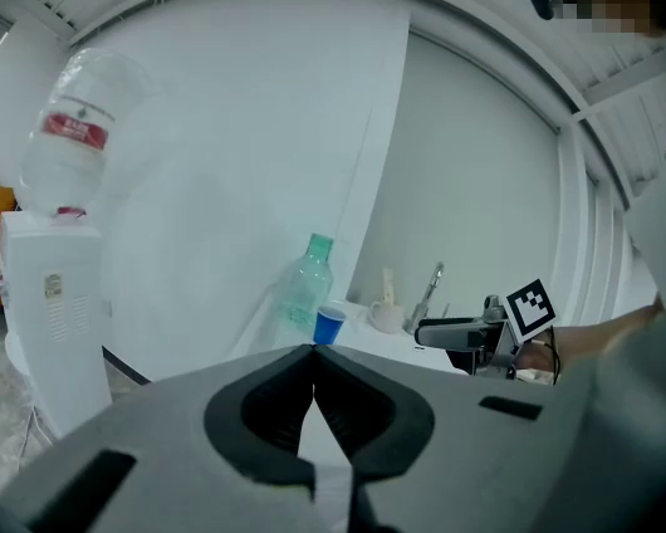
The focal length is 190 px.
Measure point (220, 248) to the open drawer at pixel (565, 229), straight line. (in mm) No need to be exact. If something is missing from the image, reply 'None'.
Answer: None
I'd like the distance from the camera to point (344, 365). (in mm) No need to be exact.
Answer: The estimated depth of point (344, 365) from the camera is 85 mm.
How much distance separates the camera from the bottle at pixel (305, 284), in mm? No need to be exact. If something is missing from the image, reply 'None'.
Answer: The distance from the camera to the bottle at pixel (305, 284) comes out to 482 mm.
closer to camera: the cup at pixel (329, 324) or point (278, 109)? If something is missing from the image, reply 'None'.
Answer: For the cup at pixel (329, 324) versus point (278, 109), closer to the camera is the cup at pixel (329, 324).
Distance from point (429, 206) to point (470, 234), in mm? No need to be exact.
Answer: Measured point to point, point (470, 234) and point (429, 206) are 277 mm apart.
